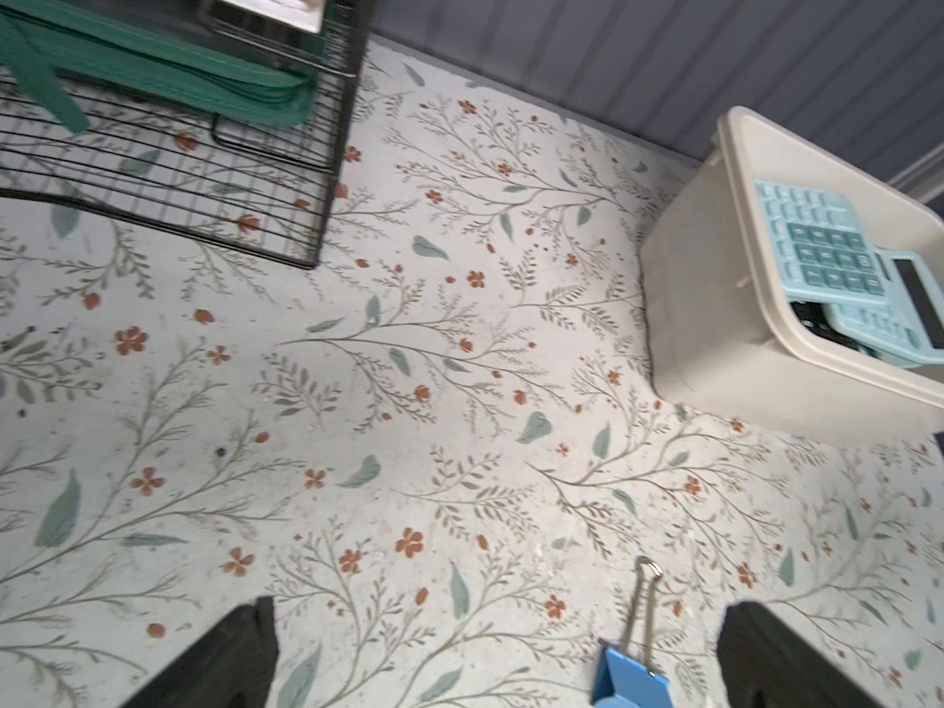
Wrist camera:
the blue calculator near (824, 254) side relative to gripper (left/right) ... Right.
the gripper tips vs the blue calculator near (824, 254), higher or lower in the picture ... Lower.
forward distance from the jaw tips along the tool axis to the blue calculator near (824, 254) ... 30.8 cm.
